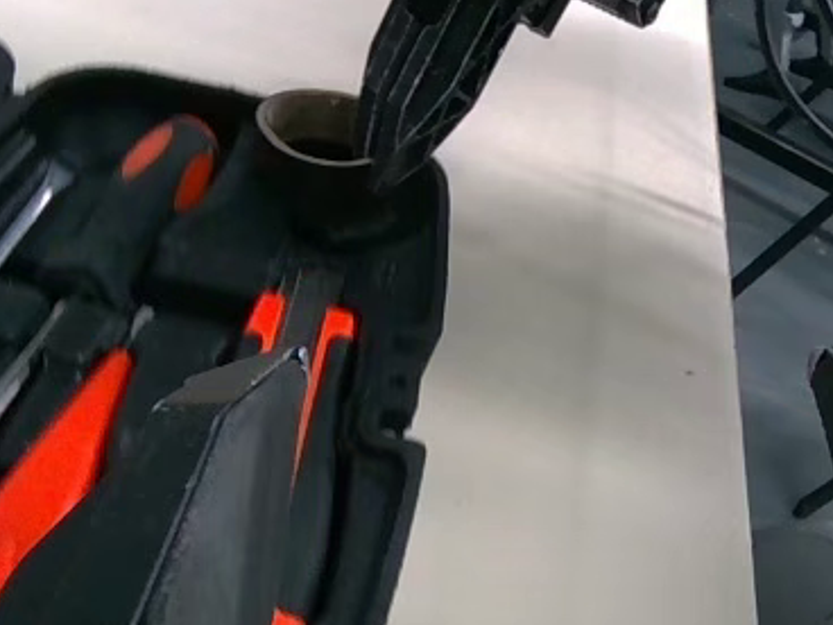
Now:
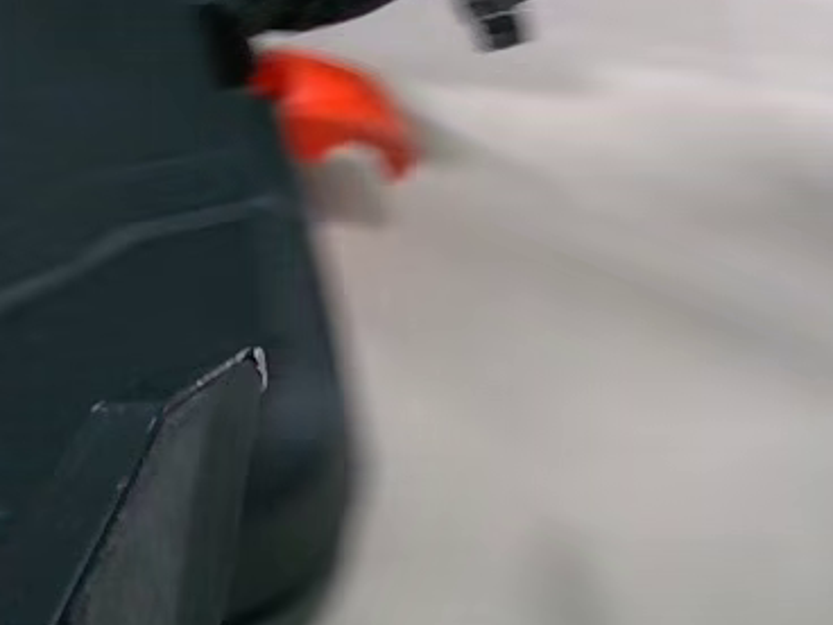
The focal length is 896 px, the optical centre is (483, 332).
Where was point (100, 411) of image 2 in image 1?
on the gripper
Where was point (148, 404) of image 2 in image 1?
on the gripper
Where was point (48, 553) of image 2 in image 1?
on the gripper
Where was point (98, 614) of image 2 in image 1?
on the gripper
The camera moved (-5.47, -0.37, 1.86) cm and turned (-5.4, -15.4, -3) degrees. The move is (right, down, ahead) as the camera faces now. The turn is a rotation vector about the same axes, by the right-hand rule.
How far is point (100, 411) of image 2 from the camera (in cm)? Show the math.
In image 1: it moves with the camera, so can't triangulate
Depth by eye ≈ 7.9 cm
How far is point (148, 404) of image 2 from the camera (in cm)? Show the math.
In image 1: it moves with the camera, so can't triangulate
Depth by eye ≈ 8.0 cm
